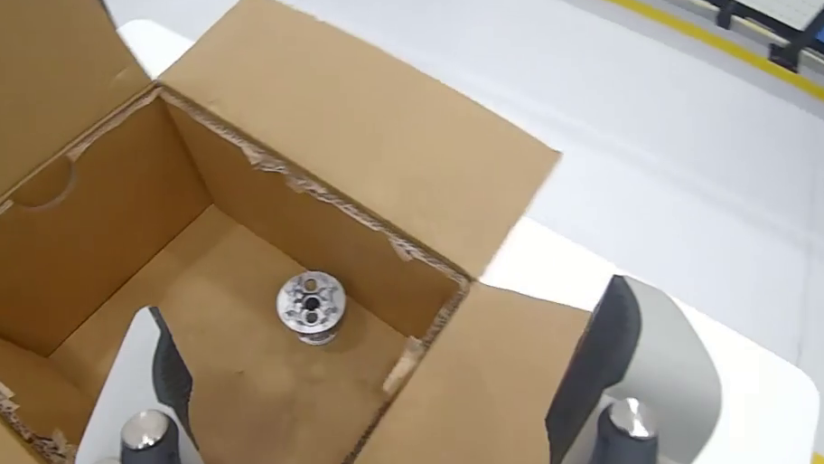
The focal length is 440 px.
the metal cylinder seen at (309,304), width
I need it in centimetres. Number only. 6.0
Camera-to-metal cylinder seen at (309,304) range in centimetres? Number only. 38.2
